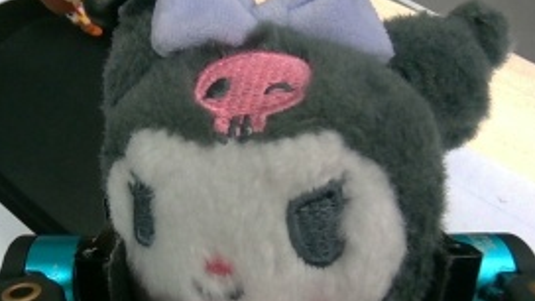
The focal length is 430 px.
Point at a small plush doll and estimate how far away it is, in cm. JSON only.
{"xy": [290, 107], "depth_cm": 5.2}
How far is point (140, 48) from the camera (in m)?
0.07
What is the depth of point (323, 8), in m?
0.06
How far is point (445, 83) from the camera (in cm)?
6.8
